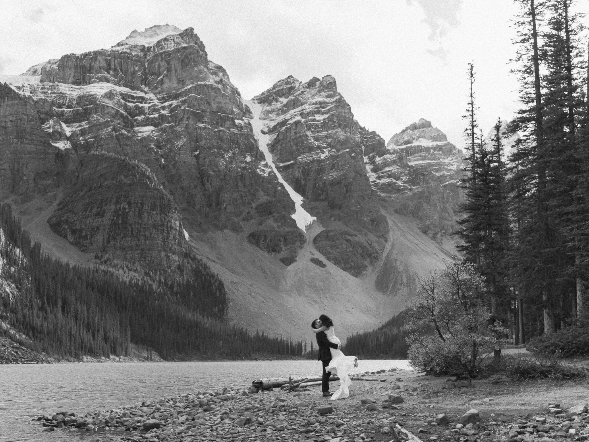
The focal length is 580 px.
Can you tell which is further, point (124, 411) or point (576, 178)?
point (576, 178)

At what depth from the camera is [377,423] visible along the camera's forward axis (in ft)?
61.3

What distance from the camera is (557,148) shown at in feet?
138

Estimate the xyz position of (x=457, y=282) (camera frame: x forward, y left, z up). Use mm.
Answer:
(25643, -7220, -2733)

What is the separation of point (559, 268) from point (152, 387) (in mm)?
33544

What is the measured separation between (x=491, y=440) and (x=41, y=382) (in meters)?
48.4

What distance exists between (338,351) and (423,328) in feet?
19.1

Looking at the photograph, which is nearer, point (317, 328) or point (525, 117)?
point (317, 328)

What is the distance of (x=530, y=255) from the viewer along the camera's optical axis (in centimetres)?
4285

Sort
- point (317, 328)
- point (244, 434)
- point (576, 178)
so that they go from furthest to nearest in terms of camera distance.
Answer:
1. point (576, 178)
2. point (317, 328)
3. point (244, 434)

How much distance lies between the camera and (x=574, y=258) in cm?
4126

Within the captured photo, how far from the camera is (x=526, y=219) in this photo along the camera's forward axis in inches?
1855

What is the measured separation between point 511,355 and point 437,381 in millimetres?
3611

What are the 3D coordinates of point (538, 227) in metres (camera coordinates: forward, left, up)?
(42.55, -17.91, -0.51)

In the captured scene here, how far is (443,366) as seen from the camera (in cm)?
2552

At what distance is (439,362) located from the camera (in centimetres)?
2540

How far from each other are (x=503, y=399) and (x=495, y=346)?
13.2ft

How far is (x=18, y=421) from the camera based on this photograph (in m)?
26.5

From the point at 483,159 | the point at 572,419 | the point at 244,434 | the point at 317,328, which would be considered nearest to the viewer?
the point at 572,419

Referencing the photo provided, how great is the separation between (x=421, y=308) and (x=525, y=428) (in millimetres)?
10548

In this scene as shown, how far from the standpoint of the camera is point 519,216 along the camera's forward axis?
51.0 metres

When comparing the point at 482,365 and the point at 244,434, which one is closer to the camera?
the point at 244,434

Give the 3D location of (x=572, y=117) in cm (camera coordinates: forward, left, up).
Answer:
(4265, -2040, 759)
